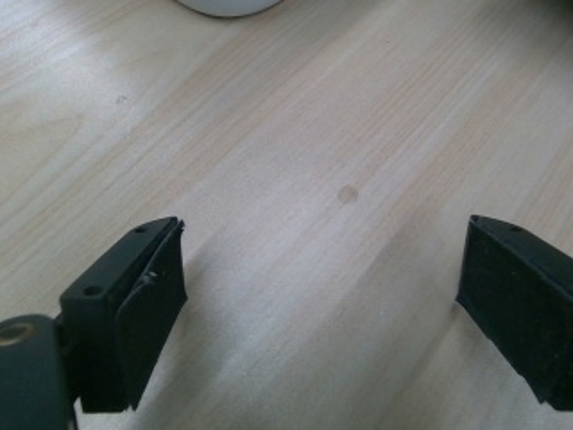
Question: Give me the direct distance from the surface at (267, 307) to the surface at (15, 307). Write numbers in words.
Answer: seven centimetres

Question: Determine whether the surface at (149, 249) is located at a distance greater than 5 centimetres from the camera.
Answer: yes

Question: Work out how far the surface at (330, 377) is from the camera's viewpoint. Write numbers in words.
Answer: ten centimetres

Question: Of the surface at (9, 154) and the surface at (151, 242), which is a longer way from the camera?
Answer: the surface at (9, 154)

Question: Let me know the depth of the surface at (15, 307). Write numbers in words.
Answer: eleven centimetres

